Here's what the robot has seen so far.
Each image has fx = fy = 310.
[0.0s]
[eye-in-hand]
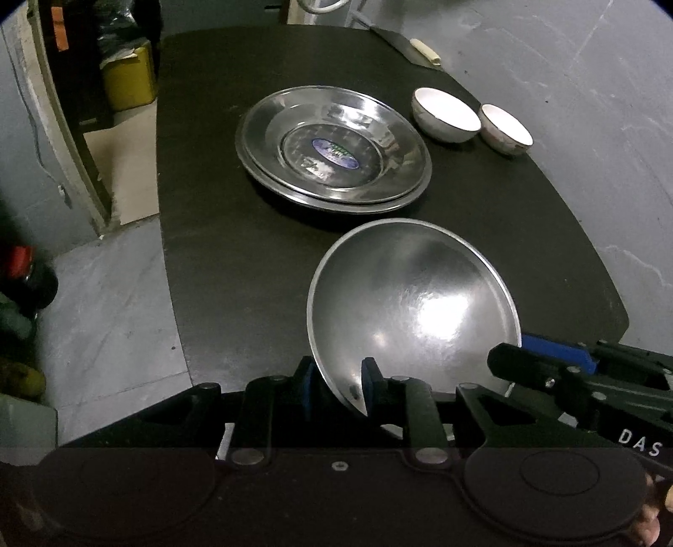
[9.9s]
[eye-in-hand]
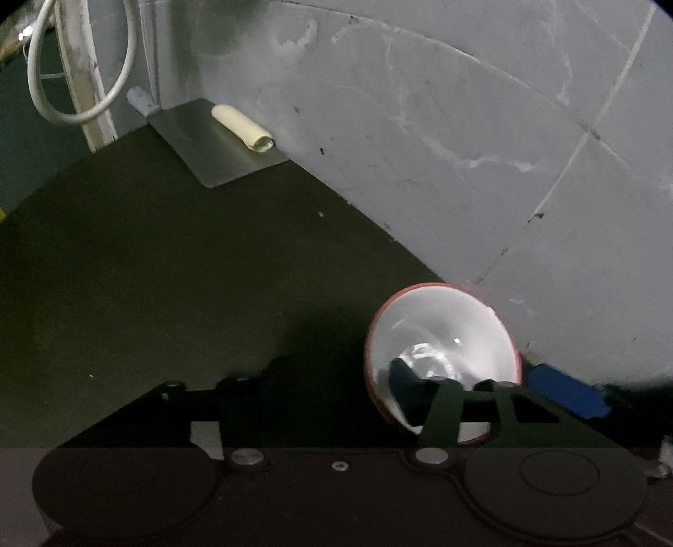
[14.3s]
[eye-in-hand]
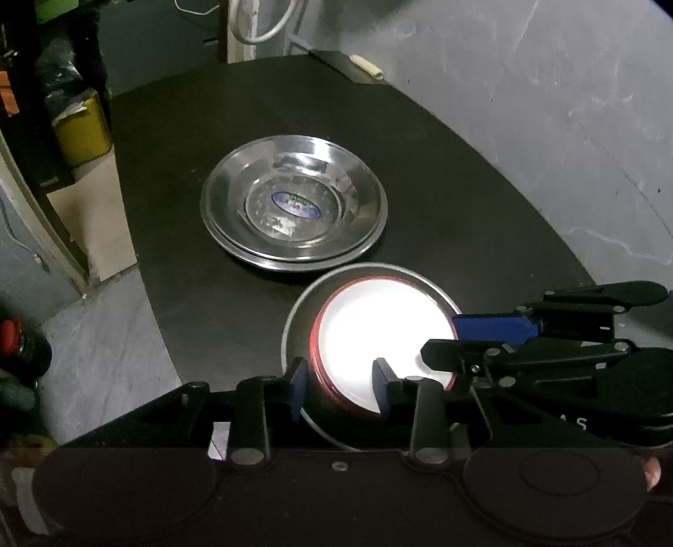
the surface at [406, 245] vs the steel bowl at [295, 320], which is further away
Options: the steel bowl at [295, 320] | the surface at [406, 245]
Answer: the surface at [406, 245]
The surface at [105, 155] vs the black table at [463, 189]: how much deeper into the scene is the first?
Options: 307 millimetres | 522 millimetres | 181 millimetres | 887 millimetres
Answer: 887 millimetres
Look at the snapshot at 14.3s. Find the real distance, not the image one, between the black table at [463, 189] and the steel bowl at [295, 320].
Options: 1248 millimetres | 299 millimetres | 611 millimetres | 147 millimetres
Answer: 299 millimetres
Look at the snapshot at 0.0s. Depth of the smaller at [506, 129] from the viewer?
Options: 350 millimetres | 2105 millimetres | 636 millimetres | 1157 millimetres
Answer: 350 millimetres
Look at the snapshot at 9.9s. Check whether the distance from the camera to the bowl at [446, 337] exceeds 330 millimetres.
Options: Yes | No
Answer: No
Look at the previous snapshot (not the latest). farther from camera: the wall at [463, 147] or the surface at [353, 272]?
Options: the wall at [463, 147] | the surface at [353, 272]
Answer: the surface at [353, 272]
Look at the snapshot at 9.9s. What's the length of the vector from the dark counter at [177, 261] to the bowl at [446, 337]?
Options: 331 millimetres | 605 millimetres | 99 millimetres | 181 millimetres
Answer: 181 millimetres
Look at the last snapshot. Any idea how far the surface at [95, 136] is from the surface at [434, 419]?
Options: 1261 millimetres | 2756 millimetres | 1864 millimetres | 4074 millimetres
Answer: 1864 millimetres
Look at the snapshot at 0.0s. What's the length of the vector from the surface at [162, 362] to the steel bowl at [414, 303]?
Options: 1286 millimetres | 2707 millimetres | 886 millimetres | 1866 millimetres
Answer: 886 millimetres
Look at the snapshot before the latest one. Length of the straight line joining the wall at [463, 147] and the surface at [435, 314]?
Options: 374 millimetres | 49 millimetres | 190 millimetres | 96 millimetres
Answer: 96 millimetres
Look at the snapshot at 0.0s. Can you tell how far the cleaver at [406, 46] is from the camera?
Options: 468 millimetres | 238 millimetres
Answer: 468 millimetres
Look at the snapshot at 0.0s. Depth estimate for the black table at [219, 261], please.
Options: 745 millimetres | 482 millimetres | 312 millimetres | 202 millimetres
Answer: 202 millimetres
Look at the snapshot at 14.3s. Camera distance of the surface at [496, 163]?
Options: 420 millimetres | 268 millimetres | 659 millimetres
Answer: 420 millimetres
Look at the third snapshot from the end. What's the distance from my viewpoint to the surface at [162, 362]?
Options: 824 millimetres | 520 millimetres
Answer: 824 millimetres
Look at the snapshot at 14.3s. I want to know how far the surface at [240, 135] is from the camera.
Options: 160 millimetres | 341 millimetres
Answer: 341 millimetres
